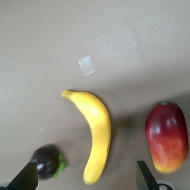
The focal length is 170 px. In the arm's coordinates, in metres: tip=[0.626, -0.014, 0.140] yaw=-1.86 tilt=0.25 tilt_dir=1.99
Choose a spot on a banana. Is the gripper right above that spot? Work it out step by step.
Banana: at (97, 135)
Going straight down, the gripper lands at: (106, 120)
Offset right in the picture ≈ -0.015 m
Offset up in the picture ≈ -0.026 m
Picture right, in the arm's axes = (cos(yaw), sin(yaw)) = (cos(-1.86), sin(-1.86)) = (-0.285, -0.958)
Picture up, in the arm's axes = (-sin(yaw), cos(yaw)) = (0.958, -0.285)
Move = offset right × picture right + offset up × picture up = -0.015 × (-0.285, -0.958) + (-0.026) × (0.958, -0.285) = (-0.021, 0.022) m
New position = tip + move = (0.626, -0.014) + (-0.021, 0.022) = (0.605, 0.008) m
Distance to move = √((-0.021)² + 0.022²) = 0.030 m
Lined up (within 0.02 m)? 0.030 ≥ 0.02, so no
